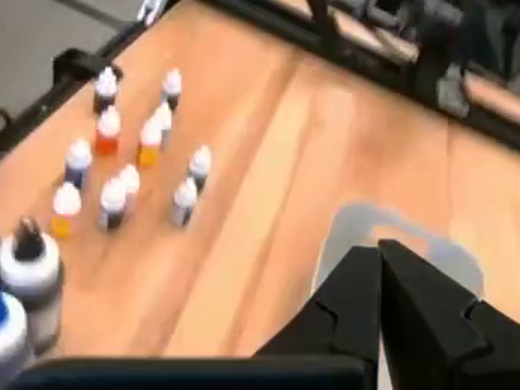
**Pulling the bottle near (29, 253) toward the side edge of the photo it's farthest from: right or left?
a) right b) left**
a

**Pushing the bottle near (29, 253) from its left side in the image, would it travel toward the middle or the edge of the photo?
a) the edge b) the middle**
b

**After the wrist spins the camera 180 degrees about its viewing axis, where does the white cap near (68, 195) appear, right or left?
a) right b) left**
a

